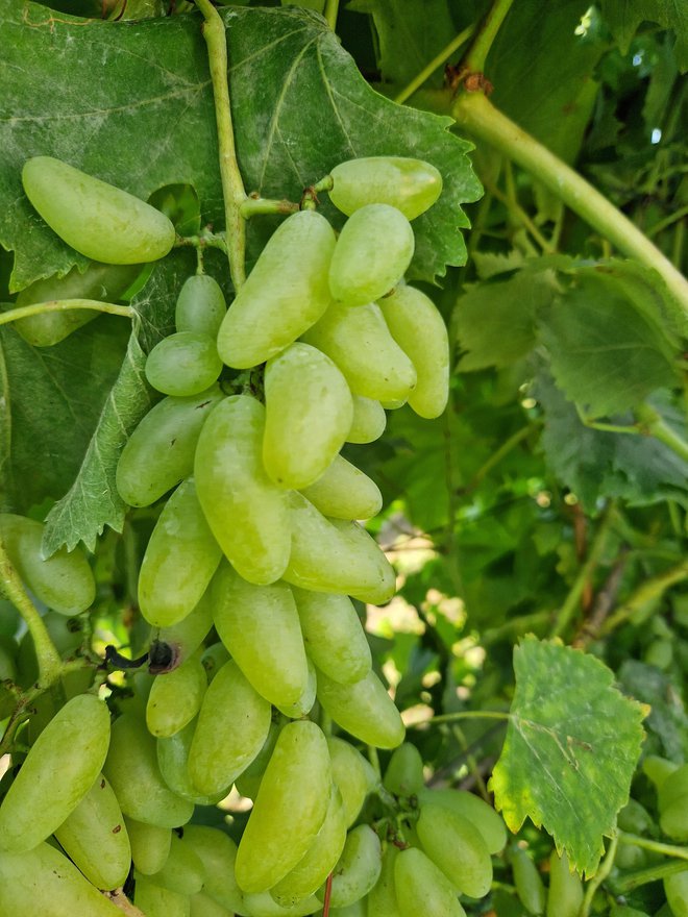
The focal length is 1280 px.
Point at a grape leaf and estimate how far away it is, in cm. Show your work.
Position in the image: (567, 749)
Opposite edges: (557, 641), (578, 870)
Span in pixels = √((578 − 557)² + (870 − 641)²) = 230 px
Real span ≈ 6.0 cm
Depth = focal length × real span / span in pixels = 1280 × 6.0 / 230 = 33.4 cm
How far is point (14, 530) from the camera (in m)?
0.29
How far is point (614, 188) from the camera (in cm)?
43.3
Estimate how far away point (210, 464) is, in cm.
25.4
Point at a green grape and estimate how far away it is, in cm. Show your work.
Position in the image: (243, 491)
Opposite edges: (224, 399), (262, 583)
Span in pixels = √((262 − 224)² + (583 − 399)²) = 188 px
Real span ≈ 3.7 cm
Depth = focal length × real span / span in pixels = 1280 × 3.7 / 188 = 25.2 cm
